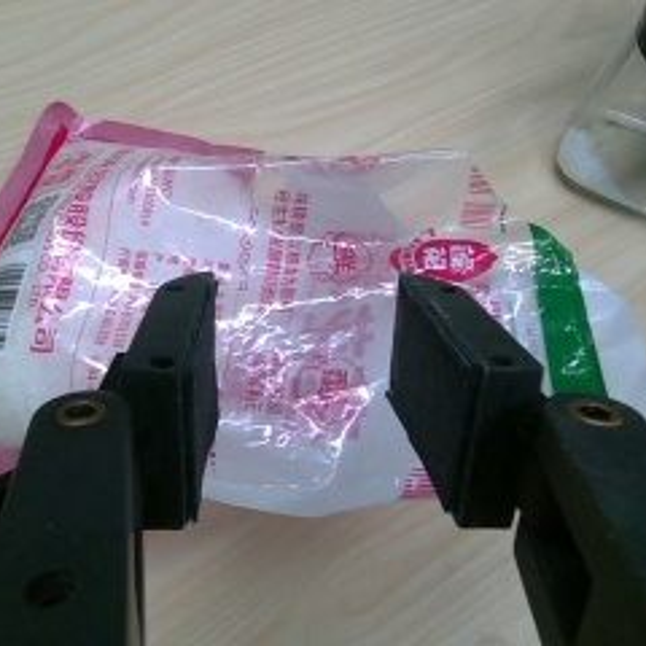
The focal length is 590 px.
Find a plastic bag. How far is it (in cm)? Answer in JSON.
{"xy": [133, 208], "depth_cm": 18.2}
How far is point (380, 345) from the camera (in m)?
0.17
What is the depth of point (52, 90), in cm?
27.8
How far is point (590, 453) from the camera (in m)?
0.07
